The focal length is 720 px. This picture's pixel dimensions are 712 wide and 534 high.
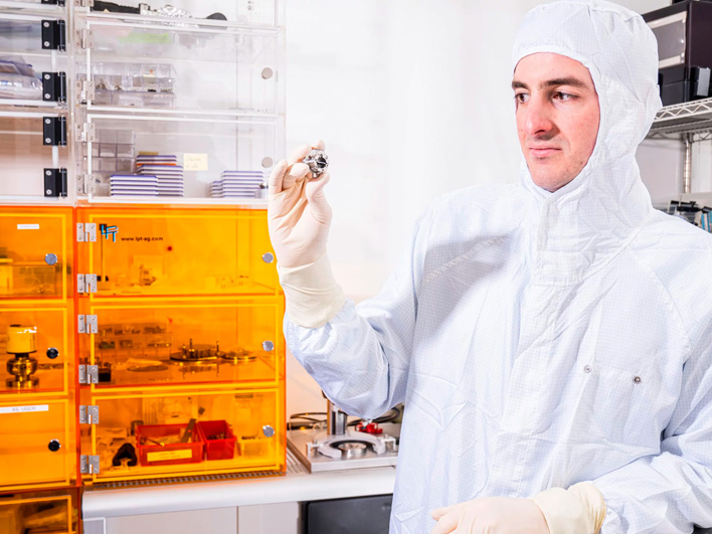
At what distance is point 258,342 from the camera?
2.54m

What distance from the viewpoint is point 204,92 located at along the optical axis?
9.14ft

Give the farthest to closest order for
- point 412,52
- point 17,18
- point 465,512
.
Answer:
1. point 412,52
2. point 17,18
3. point 465,512

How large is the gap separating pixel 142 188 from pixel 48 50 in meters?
0.57

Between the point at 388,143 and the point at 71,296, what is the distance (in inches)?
54.8

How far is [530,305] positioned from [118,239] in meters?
1.57

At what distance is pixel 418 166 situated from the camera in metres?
3.06

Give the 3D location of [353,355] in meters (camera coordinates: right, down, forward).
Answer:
(0.00, 0.16, 1.28)

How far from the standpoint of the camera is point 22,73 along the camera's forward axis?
233 centimetres

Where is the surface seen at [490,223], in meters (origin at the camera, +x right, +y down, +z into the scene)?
(0.27, -0.09, 1.43)

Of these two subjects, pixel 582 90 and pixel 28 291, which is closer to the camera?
pixel 582 90

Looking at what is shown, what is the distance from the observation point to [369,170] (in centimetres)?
300

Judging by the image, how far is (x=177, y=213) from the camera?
2.41 metres

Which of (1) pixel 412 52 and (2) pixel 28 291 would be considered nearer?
(2) pixel 28 291

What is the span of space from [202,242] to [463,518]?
5.16 feet

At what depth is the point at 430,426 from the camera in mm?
1391

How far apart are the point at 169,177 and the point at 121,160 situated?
208 millimetres

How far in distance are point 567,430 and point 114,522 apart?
5.18 feet

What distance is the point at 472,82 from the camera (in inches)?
123

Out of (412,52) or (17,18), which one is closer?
(17,18)

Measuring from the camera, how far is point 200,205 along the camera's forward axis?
243 centimetres

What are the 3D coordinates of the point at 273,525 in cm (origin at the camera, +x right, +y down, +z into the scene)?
(-27, 84, 235)

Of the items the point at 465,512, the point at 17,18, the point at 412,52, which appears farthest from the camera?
the point at 412,52
